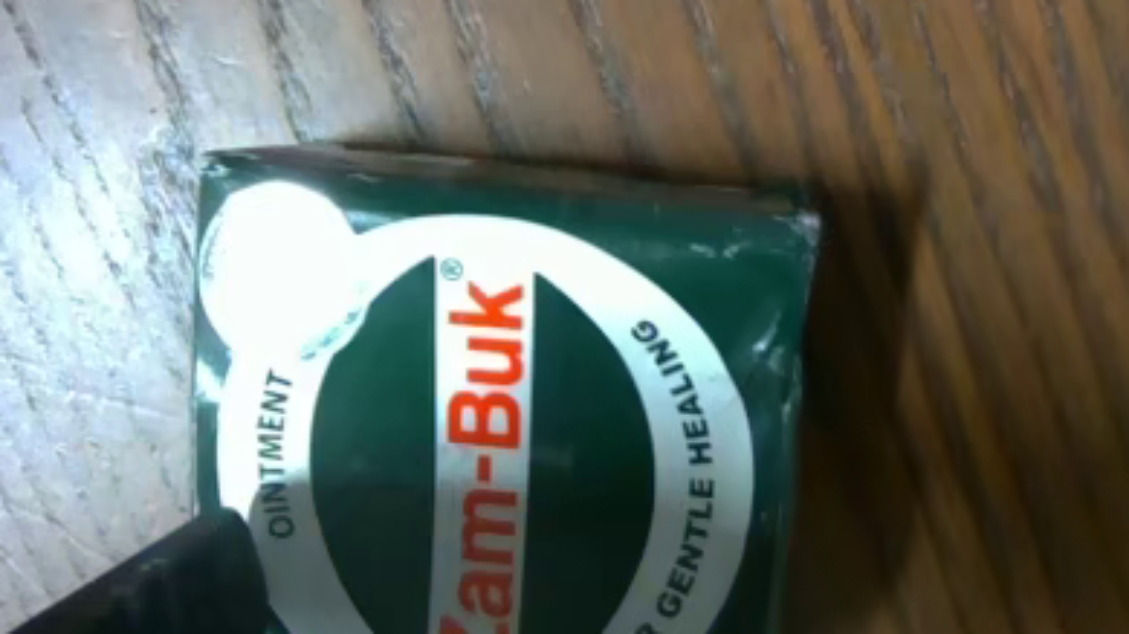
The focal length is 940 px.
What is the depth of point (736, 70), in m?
0.115
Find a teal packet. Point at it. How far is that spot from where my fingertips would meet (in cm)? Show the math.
Where the fingertips would meet: pixel (683, 563), depth ≈ 9.5 cm
Teal packet: pixel (499, 337), depth ≈ 9.1 cm
Forward = object depth − fingertip depth = 9.1 − 9.5 = -0.4 cm
Right of the fingertips ≈ -1.8 cm
Down from the fingertips ≈ -2.3 cm
Straight-line distance = √(forward² + right² + down²) = √((-0.4)² + (-1.8)² + (-2.3)²) = 2.9 cm
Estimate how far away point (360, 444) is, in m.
0.092
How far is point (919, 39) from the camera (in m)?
0.114
